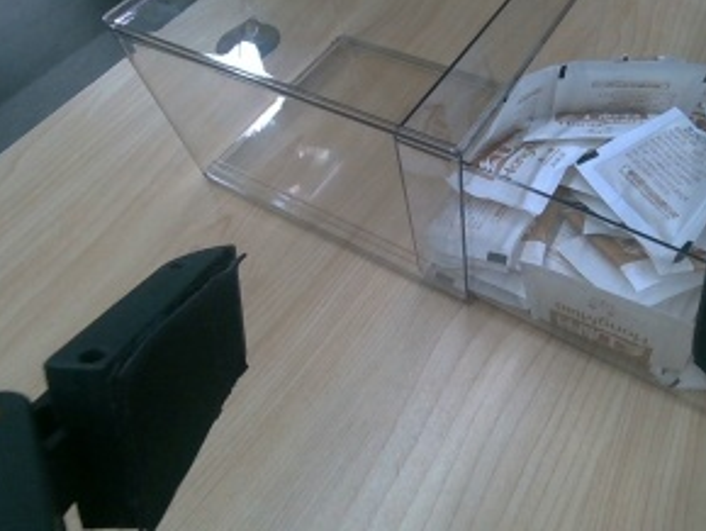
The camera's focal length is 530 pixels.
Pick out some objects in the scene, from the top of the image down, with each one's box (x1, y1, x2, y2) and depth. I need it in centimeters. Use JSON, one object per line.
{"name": "white paper packet", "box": [484, 66, 560, 144], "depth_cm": 25.7}
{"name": "white paper packet", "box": [523, 112, 652, 146], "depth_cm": 24.6}
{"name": "white paper packet", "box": [463, 136, 587, 217], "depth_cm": 23.3}
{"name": "white paper packet", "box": [560, 168, 596, 197], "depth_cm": 23.3}
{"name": "white paper packet", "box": [426, 195, 533, 270], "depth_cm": 22.8}
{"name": "white paper packet", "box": [577, 195, 633, 239], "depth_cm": 20.7}
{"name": "white paper packet", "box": [521, 202, 565, 266], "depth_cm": 22.8}
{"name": "white paper packet", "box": [587, 234, 704, 297], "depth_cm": 21.0}
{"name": "white paper packet", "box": [557, 236, 704, 307], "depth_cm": 22.7}
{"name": "white paper packet", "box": [470, 268, 528, 309], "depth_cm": 23.6}
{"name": "white paper packet", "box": [652, 285, 701, 324], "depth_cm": 20.6}

